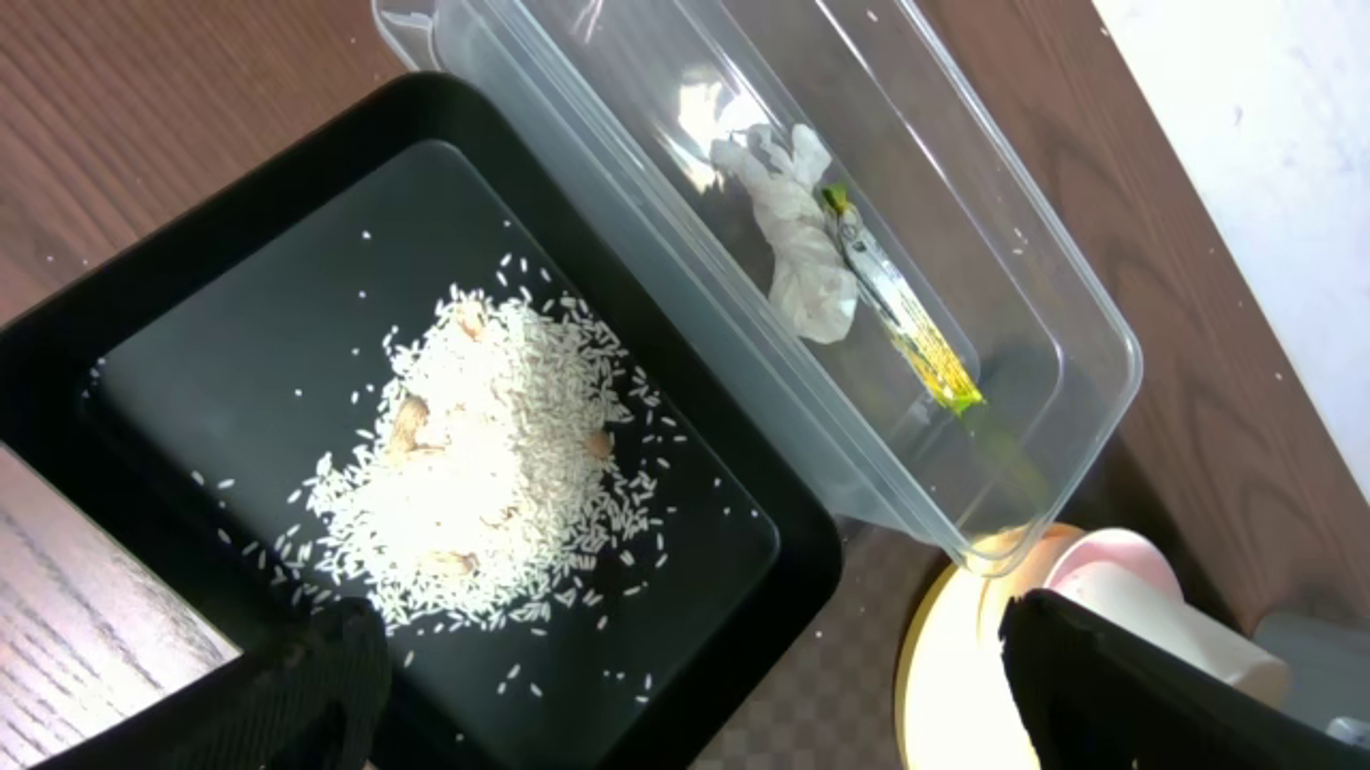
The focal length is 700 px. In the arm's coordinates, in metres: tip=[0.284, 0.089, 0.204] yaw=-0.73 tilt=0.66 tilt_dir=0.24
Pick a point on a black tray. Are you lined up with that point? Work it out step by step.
Black tray: at (221, 319)
Going straight down, the gripper lands at: (482, 500)
Error right in the image ≈ -0.097 m
Error up in the image ≈ 0.068 m
Image right, in the arm's axes = (cos(yaw), sin(yaw)) = (cos(-0.73), sin(-0.73)) = (0.745, -0.667)
Image up, in the arm's axes = (-sin(yaw), cos(yaw)) = (0.667, 0.745)
Move = error right × image right + error up × image up = -0.097 × (0.745, -0.667) + 0.068 × (0.667, 0.745) = (-0.027, 0.115) m
New position = tip + move = (0.284, 0.089) + (-0.027, 0.115) = (0.257, 0.204) m
Distance to move = √((-0.027)² + 0.115²) = 0.118 m
Lined up (within 0.02 m)? 0.118 ≥ 0.02, so no
